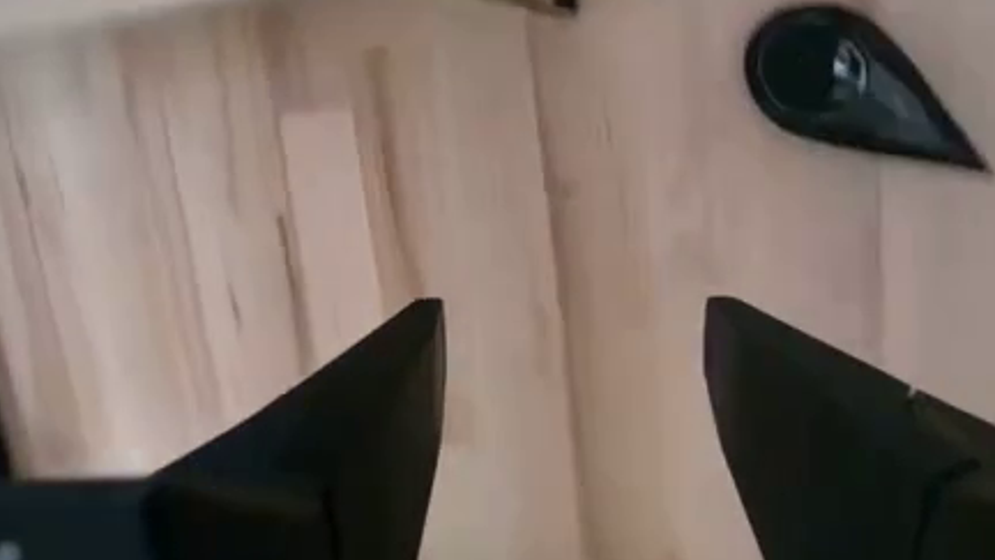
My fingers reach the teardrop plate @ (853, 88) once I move 12 cm right, 0 cm up and 19 cm forward.
